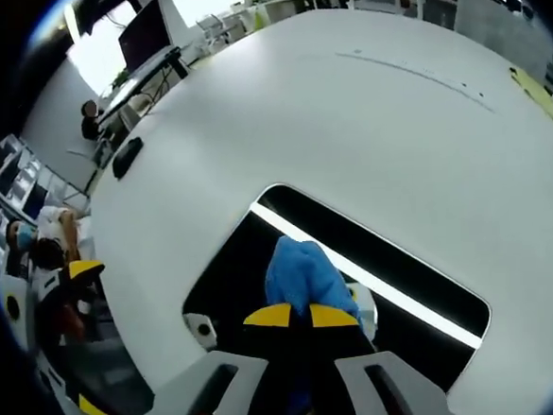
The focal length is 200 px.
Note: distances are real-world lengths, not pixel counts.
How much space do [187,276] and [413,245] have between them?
20.2 centimetres

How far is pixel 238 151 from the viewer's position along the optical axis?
0.222 metres

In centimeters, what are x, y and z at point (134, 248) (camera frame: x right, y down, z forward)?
(-20.1, 5.4, 22.4)

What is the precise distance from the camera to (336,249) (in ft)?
0.452

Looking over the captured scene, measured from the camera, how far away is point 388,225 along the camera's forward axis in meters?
0.135

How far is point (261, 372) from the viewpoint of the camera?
50 millimetres

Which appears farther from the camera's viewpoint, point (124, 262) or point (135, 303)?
point (124, 262)

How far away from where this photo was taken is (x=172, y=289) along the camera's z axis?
17.5 centimetres

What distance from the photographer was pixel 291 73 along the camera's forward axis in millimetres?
275

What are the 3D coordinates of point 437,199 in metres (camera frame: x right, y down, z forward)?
(0.134, -0.008, 0.127)

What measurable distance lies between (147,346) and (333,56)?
518 mm

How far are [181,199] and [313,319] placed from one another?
201mm

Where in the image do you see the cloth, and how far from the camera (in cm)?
(302,276), 11.2 cm

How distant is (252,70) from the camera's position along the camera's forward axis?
1.075 ft

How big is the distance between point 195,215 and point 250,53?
1.473 ft

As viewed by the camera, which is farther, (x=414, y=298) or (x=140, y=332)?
(x=140, y=332)

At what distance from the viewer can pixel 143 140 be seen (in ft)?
1.216

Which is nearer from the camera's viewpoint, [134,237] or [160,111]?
[134,237]
